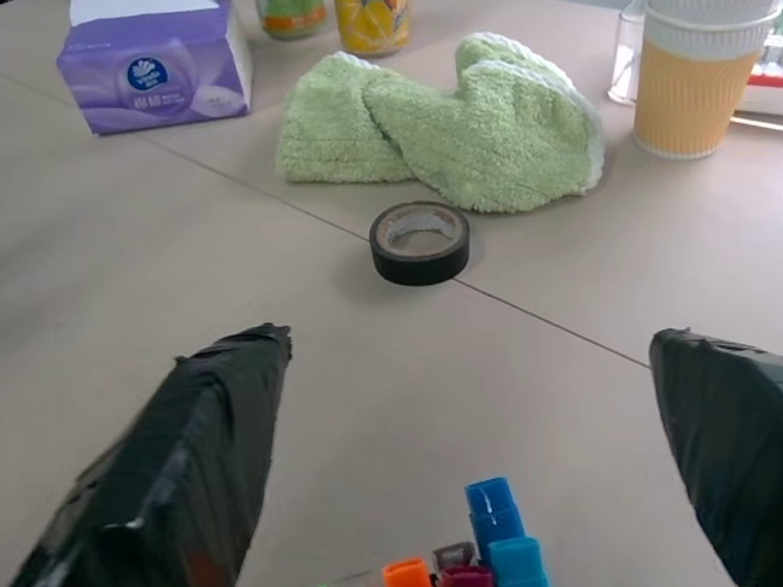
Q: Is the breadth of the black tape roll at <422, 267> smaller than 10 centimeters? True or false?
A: True
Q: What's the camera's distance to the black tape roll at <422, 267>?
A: About 10.8 inches from the camera.
